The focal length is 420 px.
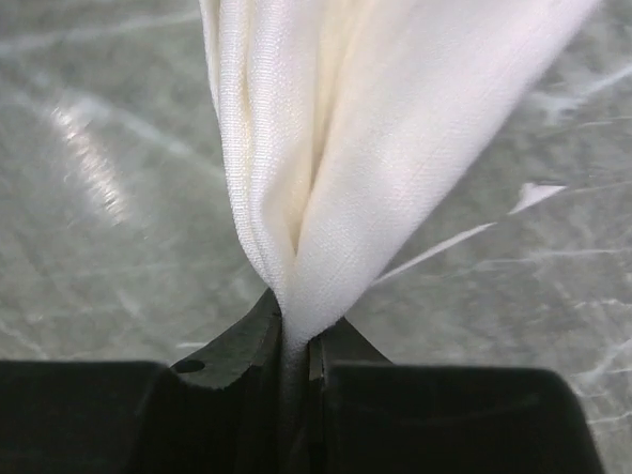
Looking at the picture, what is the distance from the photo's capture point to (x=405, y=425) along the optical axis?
1.20 inches

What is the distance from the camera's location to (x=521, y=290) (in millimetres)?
190

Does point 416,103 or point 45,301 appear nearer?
point 416,103

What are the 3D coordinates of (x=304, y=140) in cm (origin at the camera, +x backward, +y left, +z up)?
(-12.9, 0.4, 2.9)

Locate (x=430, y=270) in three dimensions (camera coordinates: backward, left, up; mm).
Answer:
(-184, -50, -14)

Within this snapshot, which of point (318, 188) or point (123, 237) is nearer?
point (318, 188)

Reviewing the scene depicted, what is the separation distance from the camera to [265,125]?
127 millimetres

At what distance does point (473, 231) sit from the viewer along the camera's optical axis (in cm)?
18.4

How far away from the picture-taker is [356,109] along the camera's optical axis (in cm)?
13.2

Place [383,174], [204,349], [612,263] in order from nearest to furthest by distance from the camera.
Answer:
[204,349] → [383,174] → [612,263]

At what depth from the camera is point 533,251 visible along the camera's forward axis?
0.19 meters

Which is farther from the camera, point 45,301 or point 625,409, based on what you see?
point 625,409

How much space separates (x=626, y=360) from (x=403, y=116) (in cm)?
17.3

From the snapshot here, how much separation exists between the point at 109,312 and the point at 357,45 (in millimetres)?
140

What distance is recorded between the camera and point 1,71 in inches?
6.07

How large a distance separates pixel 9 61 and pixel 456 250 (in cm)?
19.1

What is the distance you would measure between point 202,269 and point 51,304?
0.06 m

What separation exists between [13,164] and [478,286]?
7.75 inches

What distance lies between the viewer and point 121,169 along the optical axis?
0.537 feet

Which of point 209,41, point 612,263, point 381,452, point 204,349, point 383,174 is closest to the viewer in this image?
point 381,452

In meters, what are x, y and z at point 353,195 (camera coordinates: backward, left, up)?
(-0.121, -0.011, 0.012)

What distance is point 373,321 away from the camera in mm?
184

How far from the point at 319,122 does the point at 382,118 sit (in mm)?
20
